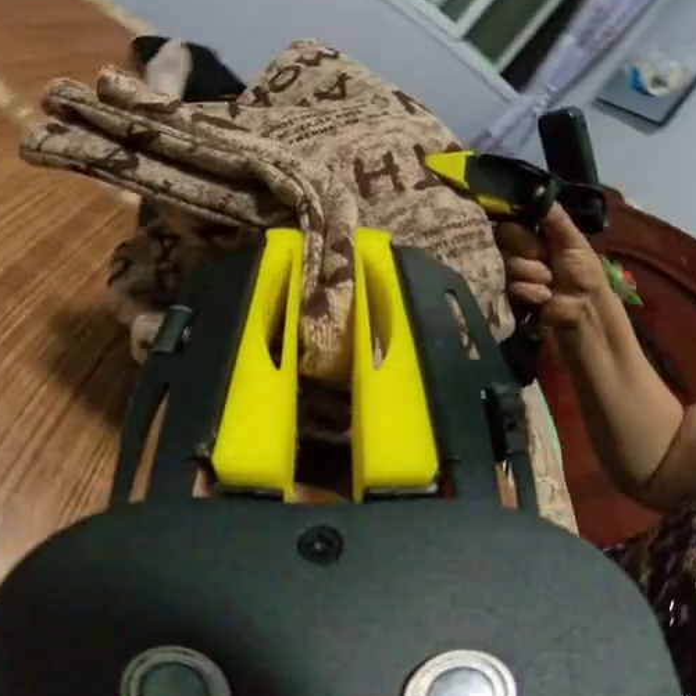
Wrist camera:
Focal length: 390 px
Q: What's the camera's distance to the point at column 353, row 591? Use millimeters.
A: The camera is 52 mm from the point at column 353, row 591.
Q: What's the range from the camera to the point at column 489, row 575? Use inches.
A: 2.1 in.
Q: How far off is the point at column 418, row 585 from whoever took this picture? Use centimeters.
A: Estimated at 5.3 cm.
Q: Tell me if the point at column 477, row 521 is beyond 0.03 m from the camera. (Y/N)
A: Y
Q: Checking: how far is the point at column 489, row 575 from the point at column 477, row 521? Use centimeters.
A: Estimated: 0.9 cm.
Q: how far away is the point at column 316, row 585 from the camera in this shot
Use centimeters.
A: 5.2 cm.
